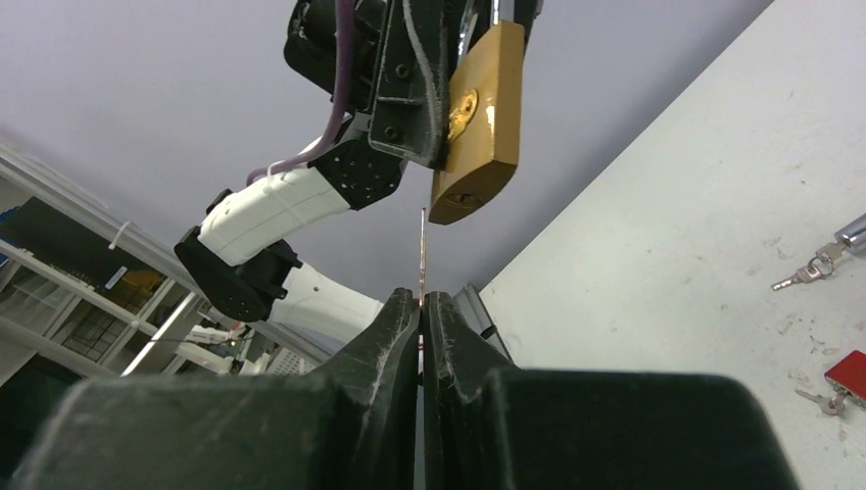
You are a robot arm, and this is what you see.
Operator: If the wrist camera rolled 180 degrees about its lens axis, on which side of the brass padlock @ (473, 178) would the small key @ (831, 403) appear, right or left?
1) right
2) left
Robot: 2)
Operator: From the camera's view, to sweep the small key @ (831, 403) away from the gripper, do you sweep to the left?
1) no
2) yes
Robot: 1)
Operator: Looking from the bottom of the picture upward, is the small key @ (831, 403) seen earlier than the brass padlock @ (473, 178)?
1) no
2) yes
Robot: 2)
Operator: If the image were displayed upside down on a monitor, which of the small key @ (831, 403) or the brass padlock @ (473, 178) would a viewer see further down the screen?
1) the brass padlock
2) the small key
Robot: 1)
